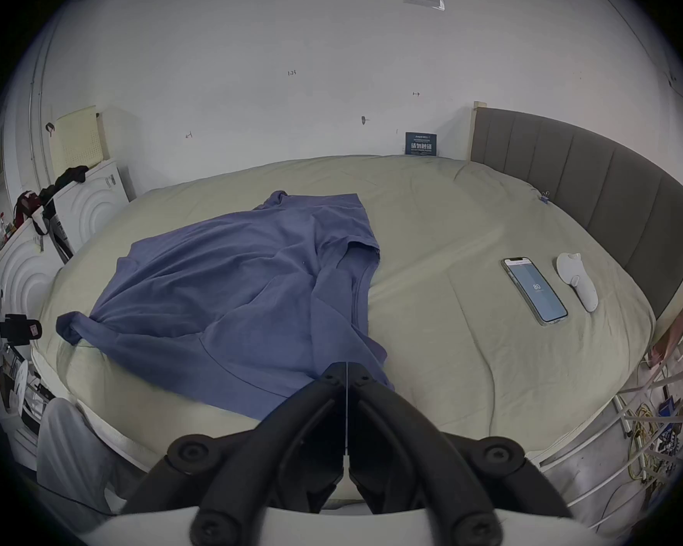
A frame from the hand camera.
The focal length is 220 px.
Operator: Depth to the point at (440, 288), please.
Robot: 28.5 cm
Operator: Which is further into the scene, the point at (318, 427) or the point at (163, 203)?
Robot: The point at (163, 203)
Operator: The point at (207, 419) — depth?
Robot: 16.4 cm
